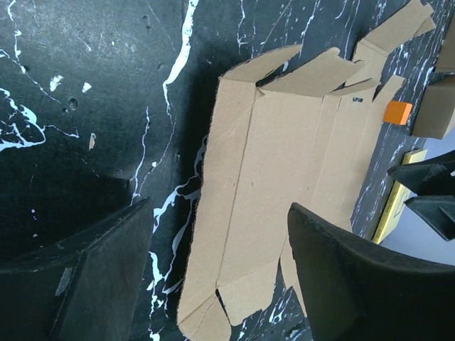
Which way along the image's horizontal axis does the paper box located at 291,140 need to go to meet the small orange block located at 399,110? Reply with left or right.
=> right
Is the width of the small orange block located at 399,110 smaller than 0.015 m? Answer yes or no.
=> no
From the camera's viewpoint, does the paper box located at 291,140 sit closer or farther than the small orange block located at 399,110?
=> closer
